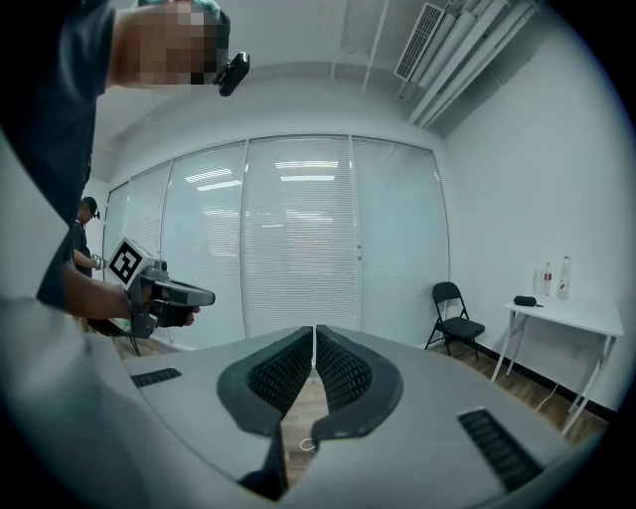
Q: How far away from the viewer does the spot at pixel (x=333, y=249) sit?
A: 1.34m
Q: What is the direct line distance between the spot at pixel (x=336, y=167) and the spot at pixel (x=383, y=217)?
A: 0.68m
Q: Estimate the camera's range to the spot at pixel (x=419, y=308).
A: 1.36m
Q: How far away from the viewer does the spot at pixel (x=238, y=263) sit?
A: 1.31m
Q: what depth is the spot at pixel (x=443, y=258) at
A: 1.38m
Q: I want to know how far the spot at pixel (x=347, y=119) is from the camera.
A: 1.39m
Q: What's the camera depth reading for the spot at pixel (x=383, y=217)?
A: 1.38m
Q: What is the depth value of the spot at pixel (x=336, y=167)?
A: 1.38m
